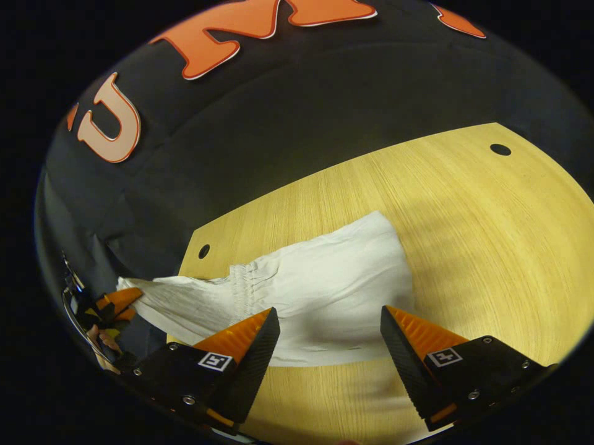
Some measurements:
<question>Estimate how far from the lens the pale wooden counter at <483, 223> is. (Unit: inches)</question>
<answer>7.8 in</answer>
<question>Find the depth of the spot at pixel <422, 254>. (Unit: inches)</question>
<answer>9.3 in</answer>
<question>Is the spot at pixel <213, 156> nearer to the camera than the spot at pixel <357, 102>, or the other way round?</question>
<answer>the spot at pixel <357, 102></answer>
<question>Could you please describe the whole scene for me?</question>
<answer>A white cloth item with a gathered band is spread out on a light wood-grain tabletop that has round black holes in it. Behind it hangs a dark fabric backdrop with large orange and tan letters, and there are some orange and leaf-like items at the left. The view looks rounded, with dark corners, as if through a wide-angle lens.</answer>
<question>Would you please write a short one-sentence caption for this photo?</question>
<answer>A white piece of fabric with a gathered section lies on a pale wooden surface.</answer>
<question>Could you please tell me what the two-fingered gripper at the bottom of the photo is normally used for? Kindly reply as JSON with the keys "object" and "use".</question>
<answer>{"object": "two-fingered gripper", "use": "grasping and moving objects"}</answer>
